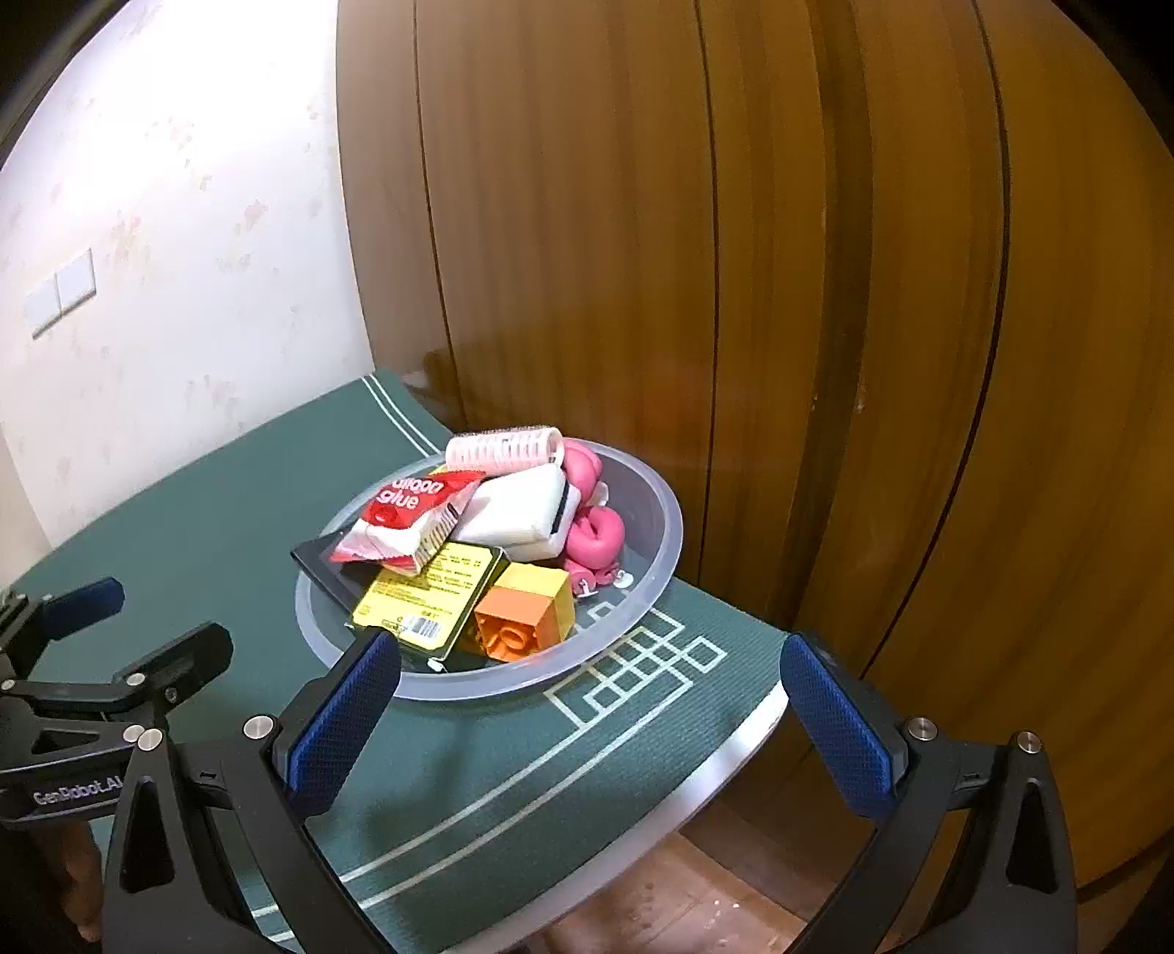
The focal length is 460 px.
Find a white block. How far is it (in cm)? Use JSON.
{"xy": [518, 511], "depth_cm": 20.5}
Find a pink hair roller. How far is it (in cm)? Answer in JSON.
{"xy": [507, 445], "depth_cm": 22.6}
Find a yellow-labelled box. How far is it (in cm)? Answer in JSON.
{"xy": [434, 588], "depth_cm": 18.8}
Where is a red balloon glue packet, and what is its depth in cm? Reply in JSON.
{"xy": [404, 514], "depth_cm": 19.3}
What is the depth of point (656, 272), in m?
0.200
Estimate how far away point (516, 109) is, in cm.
20.5
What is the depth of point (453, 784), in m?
0.140
